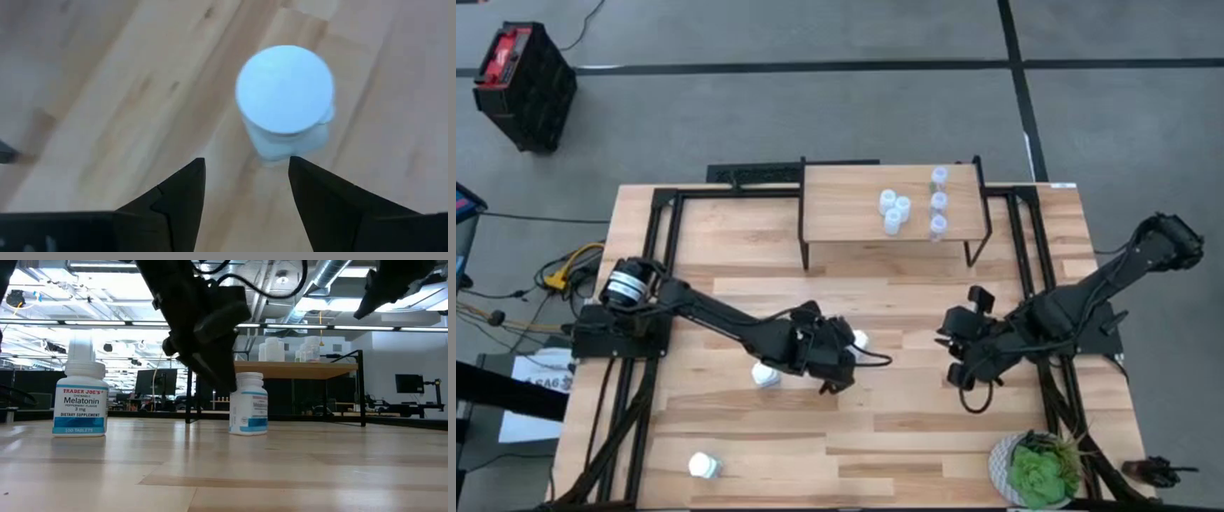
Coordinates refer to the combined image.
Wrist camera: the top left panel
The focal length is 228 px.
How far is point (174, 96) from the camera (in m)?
0.191
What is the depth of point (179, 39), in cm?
20.5
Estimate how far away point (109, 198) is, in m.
0.179
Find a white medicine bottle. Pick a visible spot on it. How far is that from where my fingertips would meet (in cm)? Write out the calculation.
Where the fingertips would meet: pixel (247, 168), depth ~ 11.0 cm
White medicine bottle: pixel (285, 95), depth ~ 9.2 cm
Ahead = object depth - fingertip depth = 9.2 - 11.0 = -1.8 cm
Right of the fingertips ~ 1.4 cm
Down from the fingertips ~ -3.3 cm
Straight-line distance = sqrt(ahead**2 + right**2 + down**2) = sqrt((-1.8)**2 + 1.4**2 + (-3.3)**2) = 4.0 cm
